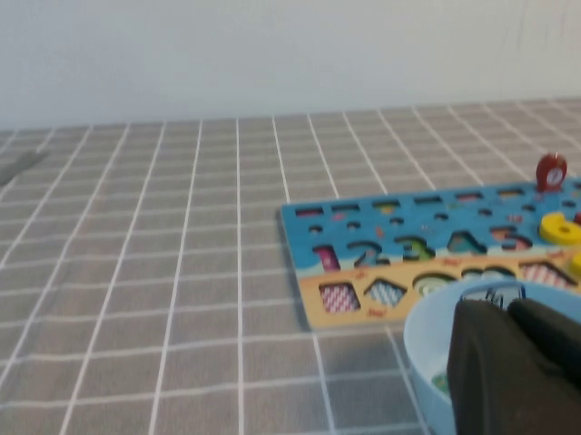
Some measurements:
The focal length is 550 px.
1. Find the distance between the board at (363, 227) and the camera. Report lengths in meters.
about 0.467 m
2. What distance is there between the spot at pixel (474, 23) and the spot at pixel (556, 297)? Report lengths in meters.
about 0.504 m
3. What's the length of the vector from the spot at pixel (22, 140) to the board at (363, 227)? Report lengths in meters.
about 0.485 m
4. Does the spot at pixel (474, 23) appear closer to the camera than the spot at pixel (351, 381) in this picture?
no
